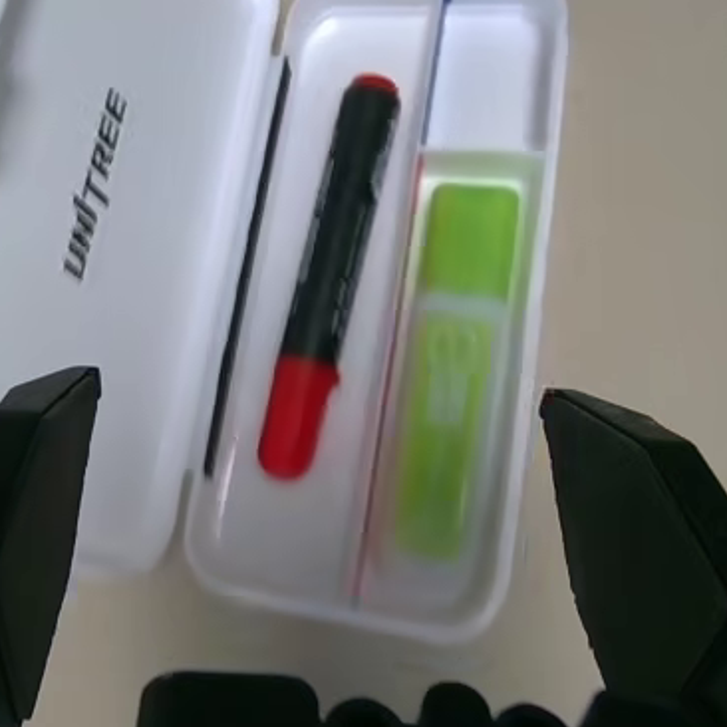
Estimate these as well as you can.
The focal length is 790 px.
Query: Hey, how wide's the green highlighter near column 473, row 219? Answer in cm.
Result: Just about 2.3 centimeters.
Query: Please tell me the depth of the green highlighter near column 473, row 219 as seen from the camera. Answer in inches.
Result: I'd say 8.6 inches.
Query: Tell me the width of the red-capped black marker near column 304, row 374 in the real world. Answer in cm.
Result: Approximately 1.6 centimeters.
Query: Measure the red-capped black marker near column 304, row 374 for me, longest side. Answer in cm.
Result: Looks like 12.2 centimeters.
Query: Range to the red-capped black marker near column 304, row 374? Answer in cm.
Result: I'd say 21.3 centimeters.
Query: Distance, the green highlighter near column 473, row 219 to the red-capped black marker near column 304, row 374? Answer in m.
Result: About 0.065 meters apart.
